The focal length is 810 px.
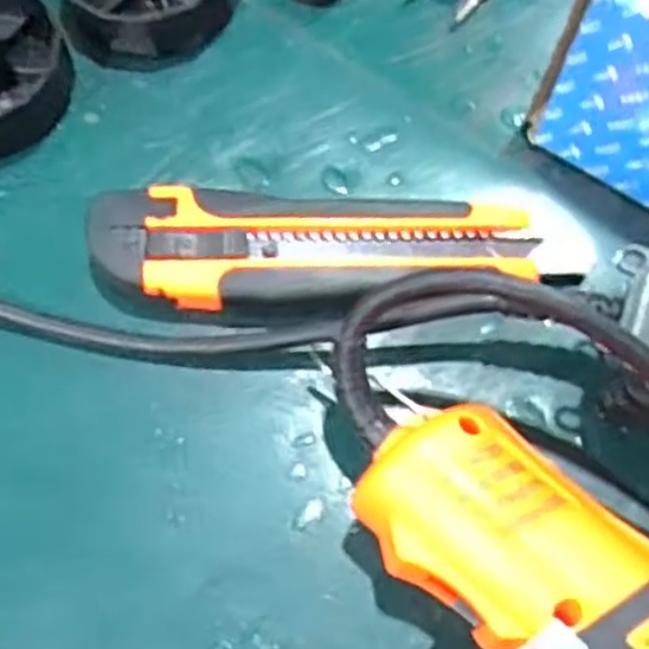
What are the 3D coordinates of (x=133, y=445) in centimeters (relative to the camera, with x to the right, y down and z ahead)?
(-5.8, 3.7, 24.3)

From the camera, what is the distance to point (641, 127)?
0.825ft

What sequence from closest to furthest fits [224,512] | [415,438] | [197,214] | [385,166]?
1. [415,438]
2. [224,512]
3. [197,214]
4. [385,166]

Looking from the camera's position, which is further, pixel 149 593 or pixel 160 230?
pixel 160 230

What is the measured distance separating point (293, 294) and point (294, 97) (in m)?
0.085

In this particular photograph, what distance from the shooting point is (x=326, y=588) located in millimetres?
231

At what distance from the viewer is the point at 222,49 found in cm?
30.8

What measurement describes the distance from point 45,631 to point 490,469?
0.428 feet

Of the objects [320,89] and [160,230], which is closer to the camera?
[160,230]

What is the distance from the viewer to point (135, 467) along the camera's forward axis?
24.1cm

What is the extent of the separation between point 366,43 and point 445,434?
6.65 inches

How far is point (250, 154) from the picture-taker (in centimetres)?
29.1

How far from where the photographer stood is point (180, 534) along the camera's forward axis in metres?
0.234

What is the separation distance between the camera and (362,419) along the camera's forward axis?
0.225 m

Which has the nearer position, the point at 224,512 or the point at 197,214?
the point at 224,512

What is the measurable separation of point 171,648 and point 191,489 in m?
0.044

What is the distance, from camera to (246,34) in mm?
310

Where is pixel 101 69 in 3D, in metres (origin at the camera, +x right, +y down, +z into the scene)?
(-0.084, -0.096, 0.306)

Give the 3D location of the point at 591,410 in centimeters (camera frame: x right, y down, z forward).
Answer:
(8.2, 2.7, 25.2)

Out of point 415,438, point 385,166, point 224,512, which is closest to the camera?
point 415,438

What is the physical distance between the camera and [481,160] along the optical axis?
0.287m

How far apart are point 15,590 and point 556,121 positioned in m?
0.223

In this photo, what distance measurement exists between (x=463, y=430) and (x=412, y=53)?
162mm
